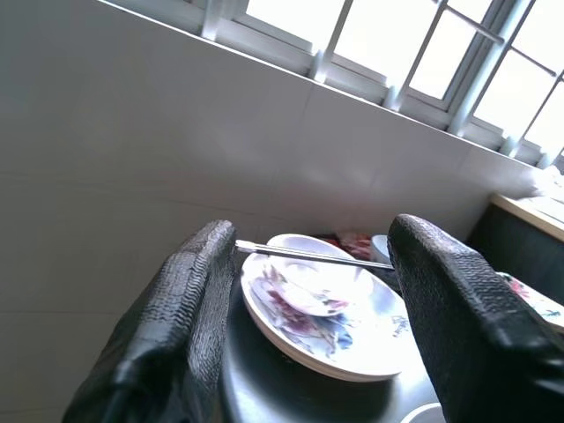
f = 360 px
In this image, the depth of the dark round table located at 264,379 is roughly 31.5 centimetres.
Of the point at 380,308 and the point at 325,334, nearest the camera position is the point at 325,334.
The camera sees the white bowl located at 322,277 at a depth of 44.1 centimetres.
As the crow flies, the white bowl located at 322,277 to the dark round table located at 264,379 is 15.7 centimetres.
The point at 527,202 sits 87.2 centimetres from the camera.
